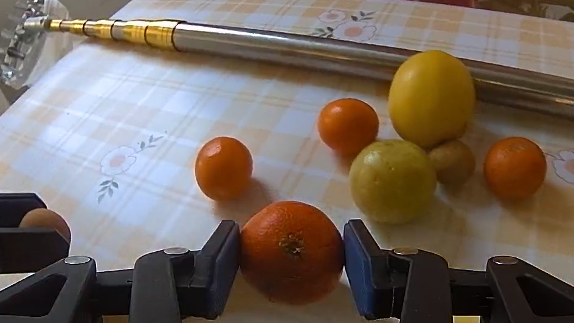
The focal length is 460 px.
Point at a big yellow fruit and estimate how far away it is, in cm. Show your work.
Location: (431, 98)
Edge pixels: (392, 80), (472, 118)
Size in pixels = √((472 − 392)² + (118 − 80)²) = 89 px
True size ≈ 5.4 cm
Distance = focal length × true size / size in pixels = 460 × 5.4 / 89 = 27.9 cm
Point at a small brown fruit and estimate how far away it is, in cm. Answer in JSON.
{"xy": [452, 162], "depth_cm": 24.9}
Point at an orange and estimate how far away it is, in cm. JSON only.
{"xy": [290, 252], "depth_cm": 12.8}
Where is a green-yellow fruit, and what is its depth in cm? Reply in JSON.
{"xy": [393, 182], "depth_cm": 22.7}
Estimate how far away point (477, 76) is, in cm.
29.3
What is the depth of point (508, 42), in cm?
36.0
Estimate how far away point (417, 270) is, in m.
0.088
